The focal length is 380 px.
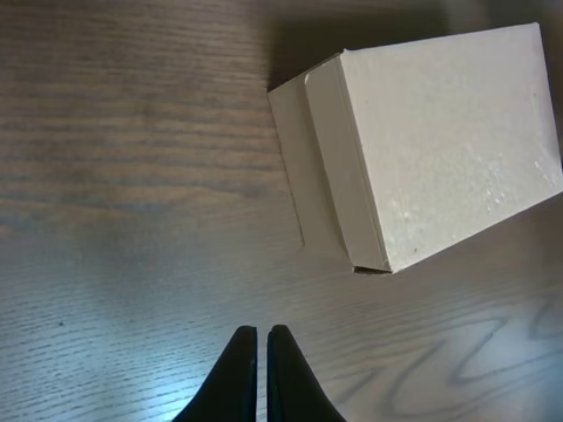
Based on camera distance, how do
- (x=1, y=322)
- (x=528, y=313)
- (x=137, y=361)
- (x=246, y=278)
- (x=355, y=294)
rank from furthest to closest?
1. (x=528, y=313)
2. (x=355, y=294)
3. (x=246, y=278)
4. (x=137, y=361)
5. (x=1, y=322)

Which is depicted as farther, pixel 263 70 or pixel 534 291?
pixel 534 291

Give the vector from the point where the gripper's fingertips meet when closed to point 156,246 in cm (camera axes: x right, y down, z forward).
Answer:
(-8.5, -0.8, 17.9)

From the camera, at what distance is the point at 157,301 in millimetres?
275

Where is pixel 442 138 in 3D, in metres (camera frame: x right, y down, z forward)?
(0.106, -0.047, 0.256)

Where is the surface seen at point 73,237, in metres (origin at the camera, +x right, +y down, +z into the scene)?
(-0.140, 0.018, 0.248)

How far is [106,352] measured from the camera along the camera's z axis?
26.0 cm

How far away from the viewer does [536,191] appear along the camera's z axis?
302 millimetres

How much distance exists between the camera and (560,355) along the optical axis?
509 millimetres

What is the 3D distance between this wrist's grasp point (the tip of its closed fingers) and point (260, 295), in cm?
22.1

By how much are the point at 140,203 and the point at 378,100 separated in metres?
0.174

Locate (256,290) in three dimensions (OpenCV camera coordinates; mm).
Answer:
(-21, 65, 311)

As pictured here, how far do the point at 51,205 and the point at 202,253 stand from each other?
10.9 centimetres

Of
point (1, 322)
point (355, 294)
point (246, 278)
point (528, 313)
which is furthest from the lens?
point (528, 313)

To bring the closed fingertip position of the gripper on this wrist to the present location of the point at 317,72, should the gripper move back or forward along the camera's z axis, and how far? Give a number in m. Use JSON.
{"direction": "forward", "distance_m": 0.140}

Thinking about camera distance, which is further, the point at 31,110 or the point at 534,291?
the point at 534,291

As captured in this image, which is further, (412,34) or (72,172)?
(412,34)

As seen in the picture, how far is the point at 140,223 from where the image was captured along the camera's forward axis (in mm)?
268

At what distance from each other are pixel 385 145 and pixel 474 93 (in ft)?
0.299

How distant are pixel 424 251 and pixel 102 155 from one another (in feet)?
0.731

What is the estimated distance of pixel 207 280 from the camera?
11.49 inches

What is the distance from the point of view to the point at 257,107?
30.7 cm

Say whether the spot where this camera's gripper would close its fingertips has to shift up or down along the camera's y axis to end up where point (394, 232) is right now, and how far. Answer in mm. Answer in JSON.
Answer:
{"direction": "up", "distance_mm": 21}

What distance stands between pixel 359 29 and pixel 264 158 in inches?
6.07

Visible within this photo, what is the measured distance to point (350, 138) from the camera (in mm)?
233

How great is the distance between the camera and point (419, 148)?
0.246 m

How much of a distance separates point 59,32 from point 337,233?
0.231 metres
